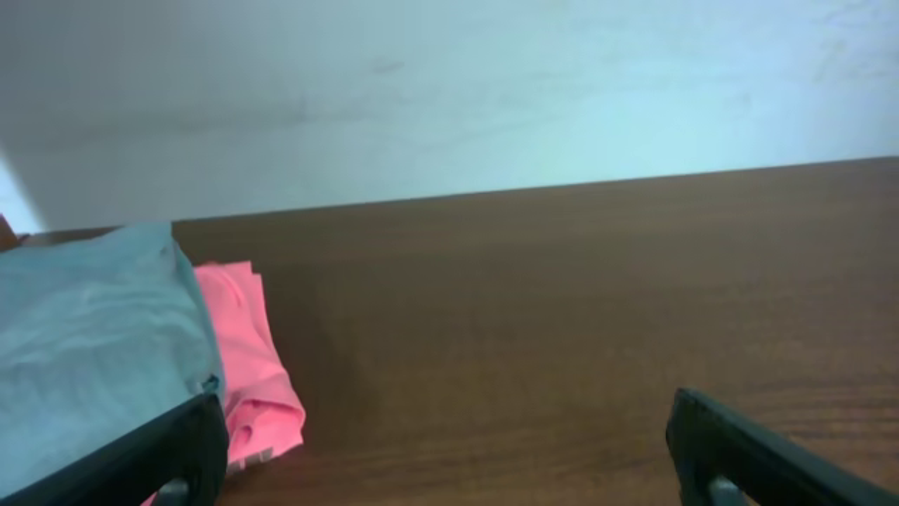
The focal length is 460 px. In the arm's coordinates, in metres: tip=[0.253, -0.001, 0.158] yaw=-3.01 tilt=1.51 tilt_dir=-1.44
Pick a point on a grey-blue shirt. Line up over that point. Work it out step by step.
Grey-blue shirt: pixel (84, 345)
Going straight down, the gripper lands: below the image
Offset right in the image ≈ -0.203 m
Offset up in the image ≈ 0.121 m
Image right, in the arm's axes = (cos(yaw), sin(yaw)) = (cos(-3.01), sin(-3.01)) = (-0.991, -0.131)
Image up, in the arm's axes = (-sin(yaw), cos(yaw)) = (0.131, -0.991)
Move = offset right × image right + offset up × image up = -0.203 × (-0.991, -0.131) + 0.121 × (0.131, -0.991) = (0.217, -0.093) m
Target = tip + move = (0.253, -0.001) + (0.217, -0.093) = (0.470, -0.094) m
Length of the move = √(0.217² + (-0.093)²) = 0.236 m
Lined up already (within 0.02 m)? 0.236 ≥ 0.02, so no
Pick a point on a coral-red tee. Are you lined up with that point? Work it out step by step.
Coral-red tee: pixel (253, 367)
Going straight down, the gripper lands: below the image
Offset right in the image ≈ -0.140 m
Offset up in the image ≈ 0.157 m
Image right, in the arm's axes = (cos(yaw), sin(yaw)) = (cos(-3.01), sin(-3.01)) = (-0.991, -0.131)
Image up, in the arm's axes = (-sin(yaw), cos(yaw)) = (0.131, -0.991)
Move = offset right × image right + offset up × image up = -0.140 × (-0.991, -0.131) + 0.157 × (0.131, -0.991) = (0.159, -0.137) m
Target = tip + move = (0.253, -0.001) + (0.159, -0.137) = (0.412, -0.138) m
Length of the move = √(0.159² + (-0.137)²) = 0.210 m
Lined up (within 0.02 m)? 0.210 ≥ 0.02, so no
